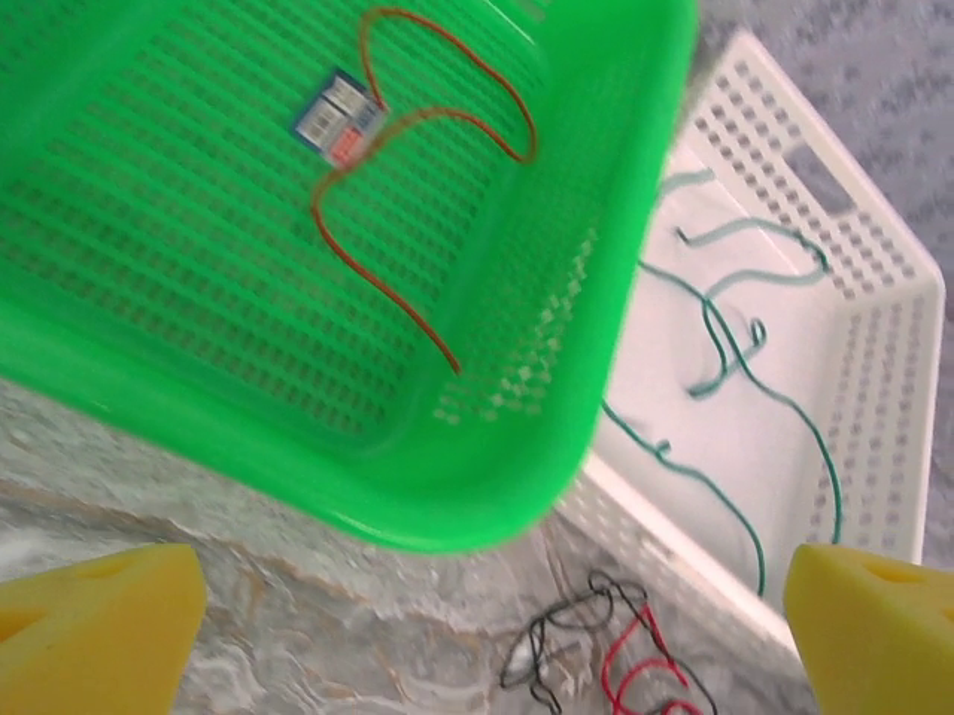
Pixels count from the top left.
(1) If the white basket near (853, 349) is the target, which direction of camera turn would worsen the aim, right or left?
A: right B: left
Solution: B: left
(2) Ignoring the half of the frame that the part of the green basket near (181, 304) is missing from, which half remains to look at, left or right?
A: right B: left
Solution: B: left
